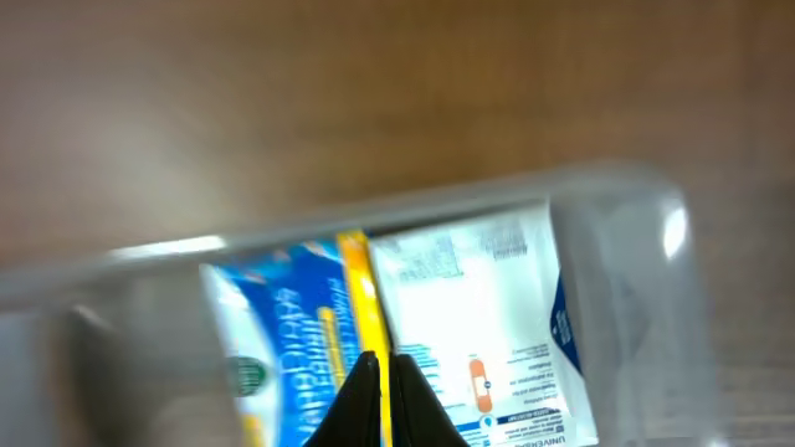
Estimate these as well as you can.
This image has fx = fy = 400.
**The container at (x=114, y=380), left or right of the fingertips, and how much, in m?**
The left/right gap between the gripper fingers and the container at (x=114, y=380) measures 0.167 metres left.

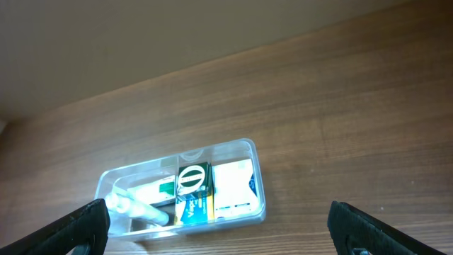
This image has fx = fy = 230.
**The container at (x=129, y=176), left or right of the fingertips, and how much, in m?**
The left/right gap between the gripper fingers and the container at (x=129, y=176) measures 0.200 metres left.

